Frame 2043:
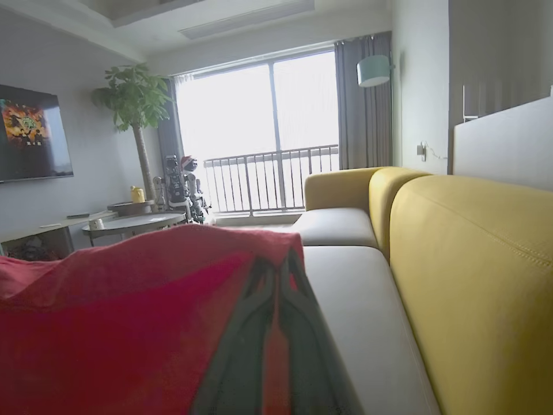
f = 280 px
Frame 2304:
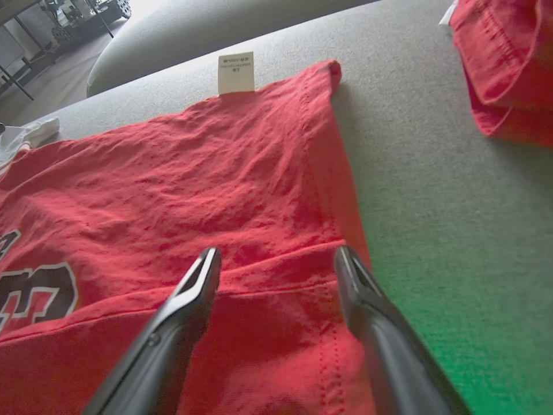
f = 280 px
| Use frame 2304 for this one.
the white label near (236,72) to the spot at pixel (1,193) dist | 0.7 feet |
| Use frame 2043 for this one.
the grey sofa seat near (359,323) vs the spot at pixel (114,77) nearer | the grey sofa seat near (359,323) |
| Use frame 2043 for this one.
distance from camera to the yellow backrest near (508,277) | 1.2 feet |
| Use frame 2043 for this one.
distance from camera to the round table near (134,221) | 7.5 feet |
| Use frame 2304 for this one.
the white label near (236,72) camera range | 0.7 feet |
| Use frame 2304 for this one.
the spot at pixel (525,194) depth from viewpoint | 0.4 feet |
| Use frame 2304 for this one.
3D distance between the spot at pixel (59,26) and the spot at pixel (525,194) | 10.6 feet |
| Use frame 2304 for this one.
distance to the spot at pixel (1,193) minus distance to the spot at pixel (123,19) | -6.8 feet |
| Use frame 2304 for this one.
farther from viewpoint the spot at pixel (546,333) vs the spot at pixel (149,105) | the spot at pixel (149,105) |
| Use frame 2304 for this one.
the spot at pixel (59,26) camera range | 7.4 feet |
